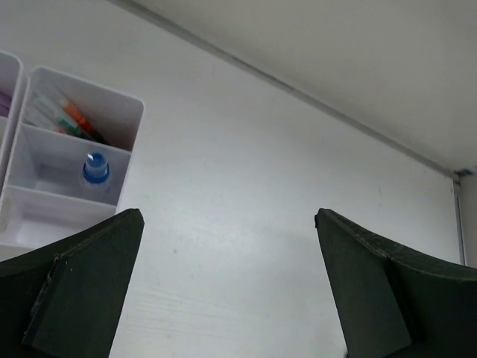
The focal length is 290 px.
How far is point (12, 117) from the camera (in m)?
0.242
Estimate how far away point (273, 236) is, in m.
0.458
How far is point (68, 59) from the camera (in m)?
0.390
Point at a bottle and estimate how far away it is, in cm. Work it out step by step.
Location: (95, 175)
Edges: (81, 176), (109, 176)
Apparent size = 109 - 81 = 28 px
True size: about 2.5 cm
Depth = focal length * true size / apparent size = 290 * 2.5 / 28 = 25.9 cm
